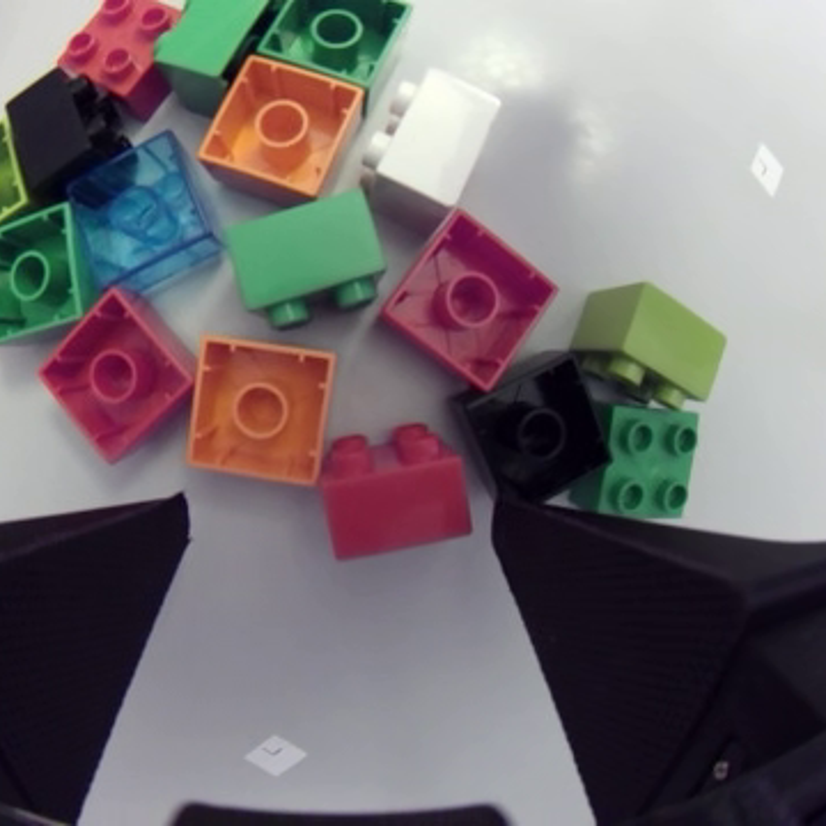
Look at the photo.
- distance from camera to the light green brick at <650, 340>: 11 cm
- range the black brick at <531, 430> to the dark green brick at <650, 455>: 4 cm
- the orange brick at <262, 411> depth value: 12 cm
